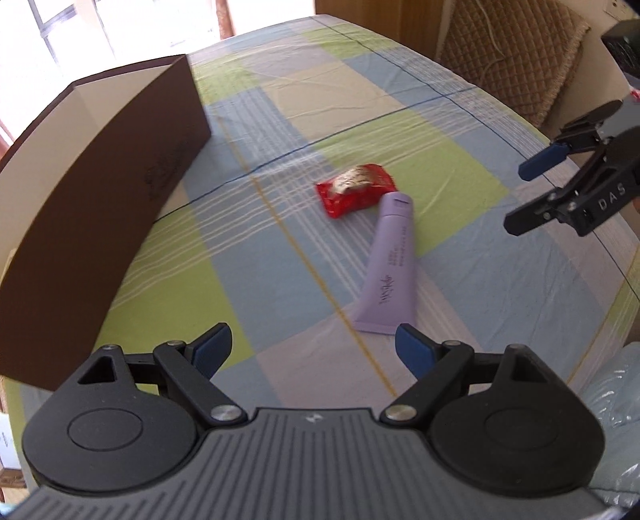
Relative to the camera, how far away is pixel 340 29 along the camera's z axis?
509 mm

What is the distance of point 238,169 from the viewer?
1.005ft

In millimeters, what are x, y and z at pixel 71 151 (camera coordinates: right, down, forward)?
(-382, -165, 331)

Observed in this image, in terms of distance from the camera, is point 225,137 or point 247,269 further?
point 225,137

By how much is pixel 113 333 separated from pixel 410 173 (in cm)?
33.0

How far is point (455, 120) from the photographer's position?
1.094 ft

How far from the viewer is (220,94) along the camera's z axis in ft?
1.295

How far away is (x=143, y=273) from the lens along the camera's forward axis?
25.0cm

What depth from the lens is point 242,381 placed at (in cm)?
20.0

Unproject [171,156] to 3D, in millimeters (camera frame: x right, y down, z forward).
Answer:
(-151, -106, 279)

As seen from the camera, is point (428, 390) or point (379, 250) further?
point (379, 250)

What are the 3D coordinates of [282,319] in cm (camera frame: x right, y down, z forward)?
(-2.4, 4.8, 22.3)

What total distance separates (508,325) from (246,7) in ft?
4.403

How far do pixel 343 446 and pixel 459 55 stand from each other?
1050 millimetres

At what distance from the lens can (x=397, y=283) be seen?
21.3 cm

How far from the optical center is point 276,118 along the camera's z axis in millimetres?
348

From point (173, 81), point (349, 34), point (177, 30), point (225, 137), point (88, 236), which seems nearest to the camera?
point (88, 236)

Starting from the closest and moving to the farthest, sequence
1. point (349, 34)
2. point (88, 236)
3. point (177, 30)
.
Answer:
point (88, 236) < point (349, 34) < point (177, 30)

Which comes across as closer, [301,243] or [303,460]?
[303,460]

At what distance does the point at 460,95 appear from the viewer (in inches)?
14.44

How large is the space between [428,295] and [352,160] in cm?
16.1

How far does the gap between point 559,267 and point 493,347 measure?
12.2cm

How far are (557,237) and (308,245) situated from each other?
26.4 centimetres
